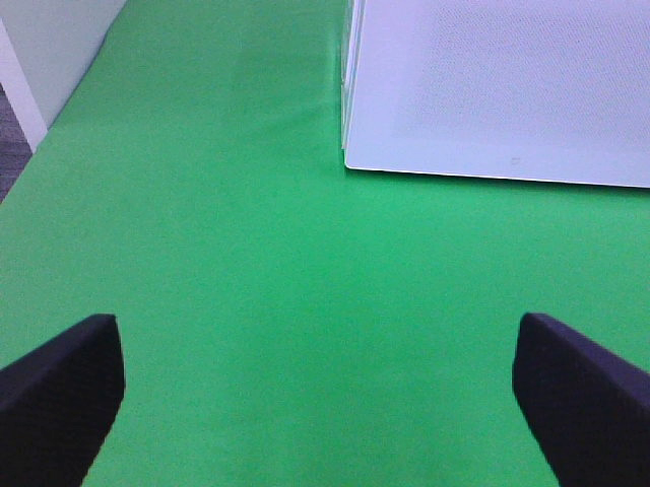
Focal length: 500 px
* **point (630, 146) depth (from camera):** 46.0 centimetres
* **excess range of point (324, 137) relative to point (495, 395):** 17.7 centimetres
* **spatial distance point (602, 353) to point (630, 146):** 44.0 centimetres
